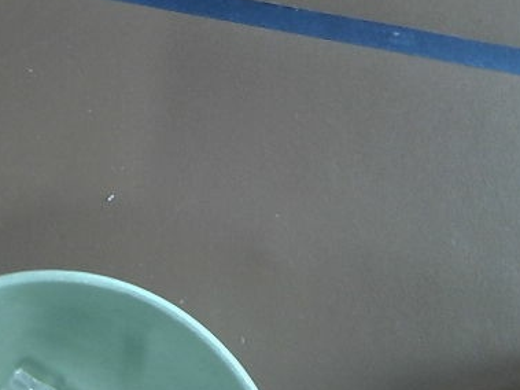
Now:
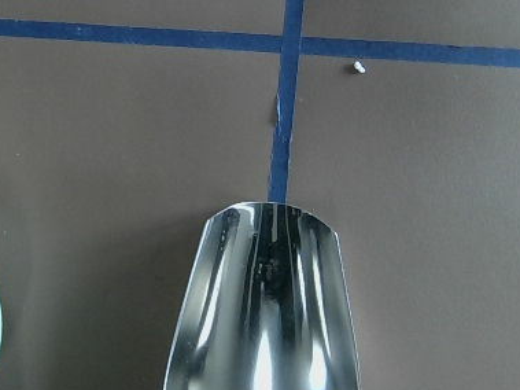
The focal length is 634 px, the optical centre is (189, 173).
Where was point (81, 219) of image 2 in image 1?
[374, 334]
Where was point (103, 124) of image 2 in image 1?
[423, 185]
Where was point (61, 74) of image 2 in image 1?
[359, 100]
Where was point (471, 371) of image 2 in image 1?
out of view
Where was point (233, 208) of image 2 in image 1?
out of view
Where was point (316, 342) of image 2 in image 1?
out of view
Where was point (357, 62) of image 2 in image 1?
out of view
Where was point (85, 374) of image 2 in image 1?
out of view
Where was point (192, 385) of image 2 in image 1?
out of view
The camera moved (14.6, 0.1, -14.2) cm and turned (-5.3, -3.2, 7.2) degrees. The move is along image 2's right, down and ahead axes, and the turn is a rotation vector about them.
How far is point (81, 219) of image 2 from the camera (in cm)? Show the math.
Match in image 1: (374, 334)
Lens distortion: small
With the camera's turn undone = (374, 334) rotated by (5.3, 3.2, -7.2) degrees = (425, 249)
Disparity in x = 425 − 81 = 344 px
Pixels from centre = 425 − 189 = 236 px
Depth = (focal length × move right − pixels from centre × move ahead) ÷ disparity = (634 × 14.6 − 236 × (-14.2)) ÷ 344 = (9256.4 − (-3351.2)) ÷ 344 = 12607.6 ÷ 344 = 36.6 cm
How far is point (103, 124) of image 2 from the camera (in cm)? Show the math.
Match in image 1: (423, 185)
Lens distortion: small
With the camera's turn undone = (423, 185) rotated by (5.3, 3.2, -7.2) degrees = (461, 93)
Disparity in x = 461 − 103 = 358 px
Pixels from centre = 461 − 189 = 272 px
Depth = (focal length × move right − pixels from centre × move ahead) ÷ disparity = (634 × 14.6 − 272 × (-14.2)) ÷ 358 = (9256.4 − (-3862.4)) ÷ 358 = 13118.8 ÷ 358 = 36.6 cm
